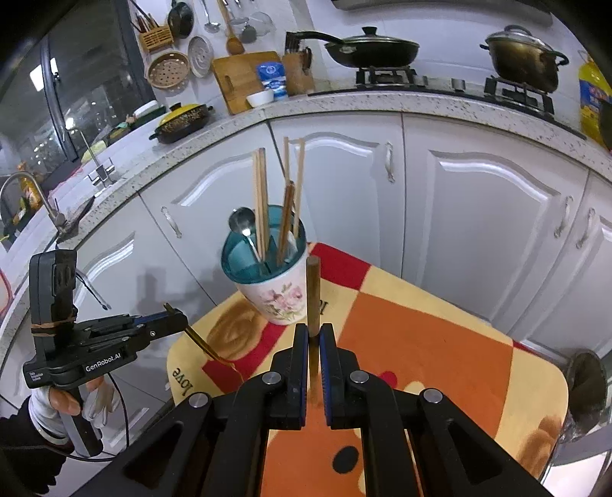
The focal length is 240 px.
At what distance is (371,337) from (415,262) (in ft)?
1.540

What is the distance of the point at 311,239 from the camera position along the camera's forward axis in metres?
1.008

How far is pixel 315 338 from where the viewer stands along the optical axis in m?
0.113

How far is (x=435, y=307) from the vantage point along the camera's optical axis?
1.030ft

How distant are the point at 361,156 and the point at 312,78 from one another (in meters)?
0.638

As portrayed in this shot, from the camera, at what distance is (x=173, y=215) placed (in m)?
0.563

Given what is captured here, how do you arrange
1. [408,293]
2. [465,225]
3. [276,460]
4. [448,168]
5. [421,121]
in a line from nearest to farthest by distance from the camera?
[276,460]
[408,293]
[421,121]
[448,168]
[465,225]

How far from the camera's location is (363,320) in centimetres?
33.2

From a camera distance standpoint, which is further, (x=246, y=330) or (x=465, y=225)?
(x=465, y=225)

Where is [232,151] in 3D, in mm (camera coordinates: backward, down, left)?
(-621, -362, 229)

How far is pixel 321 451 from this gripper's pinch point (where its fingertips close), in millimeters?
194

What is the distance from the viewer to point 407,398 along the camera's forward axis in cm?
6.7

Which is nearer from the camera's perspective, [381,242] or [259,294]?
[259,294]

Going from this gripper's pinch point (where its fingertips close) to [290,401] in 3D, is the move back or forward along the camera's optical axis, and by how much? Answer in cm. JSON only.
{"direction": "back", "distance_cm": 5.9}

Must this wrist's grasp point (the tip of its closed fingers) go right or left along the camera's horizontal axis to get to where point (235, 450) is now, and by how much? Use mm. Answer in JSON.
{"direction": "left", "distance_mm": 19}

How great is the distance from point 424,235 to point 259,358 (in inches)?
20.97

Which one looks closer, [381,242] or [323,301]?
[323,301]

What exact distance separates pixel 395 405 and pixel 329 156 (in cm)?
68.2

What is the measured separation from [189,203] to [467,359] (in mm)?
716

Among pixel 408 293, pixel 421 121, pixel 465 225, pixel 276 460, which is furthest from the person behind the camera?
pixel 465 225

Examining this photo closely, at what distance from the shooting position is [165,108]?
2.561ft

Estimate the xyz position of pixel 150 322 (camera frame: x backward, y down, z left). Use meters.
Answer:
(-0.174, 0.045, 0.142)

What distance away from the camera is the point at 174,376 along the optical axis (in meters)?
0.320

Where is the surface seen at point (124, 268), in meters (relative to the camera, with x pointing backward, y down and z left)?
(-0.500, -0.009, 0.499)

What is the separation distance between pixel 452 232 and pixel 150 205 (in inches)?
31.06

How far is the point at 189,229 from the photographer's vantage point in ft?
2.032

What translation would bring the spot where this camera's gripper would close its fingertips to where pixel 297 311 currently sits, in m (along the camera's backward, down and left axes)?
(-0.209, 0.021, 0.017)
